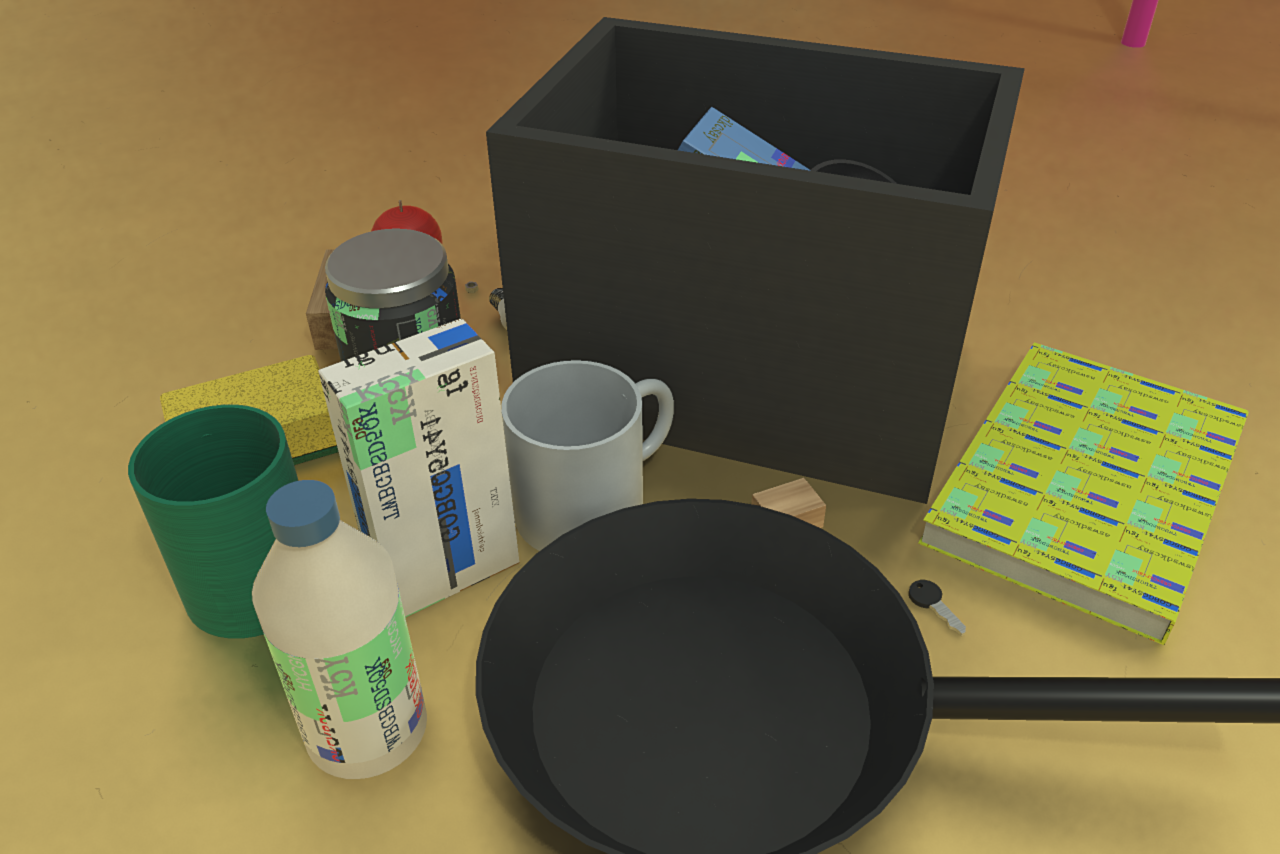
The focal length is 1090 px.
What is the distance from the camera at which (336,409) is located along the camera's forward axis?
0.57 metres

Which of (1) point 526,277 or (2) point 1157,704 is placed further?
(1) point 526,277

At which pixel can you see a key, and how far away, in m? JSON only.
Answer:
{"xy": [934, 602], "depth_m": 0.660}

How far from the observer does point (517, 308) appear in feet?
2.44

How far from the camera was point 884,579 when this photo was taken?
61.9 cm

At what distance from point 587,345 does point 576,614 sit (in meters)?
0.19

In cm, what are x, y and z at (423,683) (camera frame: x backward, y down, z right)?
(-62.3, 14.6, -12.3)

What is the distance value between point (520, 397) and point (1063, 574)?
0.35 meters

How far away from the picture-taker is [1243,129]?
1.15m

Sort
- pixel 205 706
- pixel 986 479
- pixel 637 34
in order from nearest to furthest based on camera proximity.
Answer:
pixel 205 706 → pixel 986 479 → pixel 637 34

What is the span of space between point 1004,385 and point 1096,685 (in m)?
0.32

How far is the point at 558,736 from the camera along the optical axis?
0.59m

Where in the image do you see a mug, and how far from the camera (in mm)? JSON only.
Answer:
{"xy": [220, 528], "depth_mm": 590}

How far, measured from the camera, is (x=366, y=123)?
46.26 inches

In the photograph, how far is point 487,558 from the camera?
0.67 meters

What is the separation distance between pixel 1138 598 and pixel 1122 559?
31 mm

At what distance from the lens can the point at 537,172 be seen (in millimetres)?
669

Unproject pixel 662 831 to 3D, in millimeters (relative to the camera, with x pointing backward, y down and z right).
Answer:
(-548, 203, 11)

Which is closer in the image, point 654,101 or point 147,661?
point 147,661
